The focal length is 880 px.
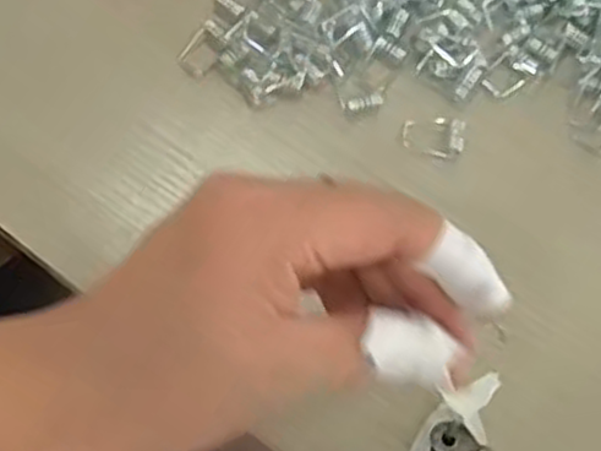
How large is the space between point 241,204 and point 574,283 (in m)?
0.170

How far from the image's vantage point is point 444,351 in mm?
244

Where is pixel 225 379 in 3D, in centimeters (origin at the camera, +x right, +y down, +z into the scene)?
(-2.0, 4.0, 22.9)

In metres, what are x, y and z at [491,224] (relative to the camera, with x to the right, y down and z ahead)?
(0.074, 0.000, 0.344)

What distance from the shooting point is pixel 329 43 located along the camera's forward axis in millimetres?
346

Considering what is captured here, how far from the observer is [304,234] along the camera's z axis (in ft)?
0.714

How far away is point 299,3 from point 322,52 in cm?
2.4

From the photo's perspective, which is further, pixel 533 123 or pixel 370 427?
pixel 533 123

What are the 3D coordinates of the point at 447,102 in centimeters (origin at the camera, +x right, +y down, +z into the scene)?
(5.8, -4.9, 34.8)

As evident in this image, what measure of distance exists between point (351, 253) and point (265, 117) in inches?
4.97

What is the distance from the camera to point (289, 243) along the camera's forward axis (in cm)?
21.7

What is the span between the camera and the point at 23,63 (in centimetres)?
42.3

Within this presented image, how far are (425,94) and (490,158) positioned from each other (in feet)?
0.117

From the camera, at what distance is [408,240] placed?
0.233m

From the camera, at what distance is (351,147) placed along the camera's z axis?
34.3 centimetres

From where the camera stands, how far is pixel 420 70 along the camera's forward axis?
35.2cm

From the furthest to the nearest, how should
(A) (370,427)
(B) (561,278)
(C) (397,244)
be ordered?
(B) (561,278) → (A) (370,427) → (C) (397,244)

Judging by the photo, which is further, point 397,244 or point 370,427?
point 370,427

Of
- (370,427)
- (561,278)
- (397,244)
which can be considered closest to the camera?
(397,244)

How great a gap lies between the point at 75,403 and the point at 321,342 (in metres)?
0.066

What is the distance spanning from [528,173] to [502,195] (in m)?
0.014

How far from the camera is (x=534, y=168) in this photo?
34.8cm

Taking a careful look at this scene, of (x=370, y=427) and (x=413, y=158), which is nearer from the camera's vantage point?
(x=370, y=427)
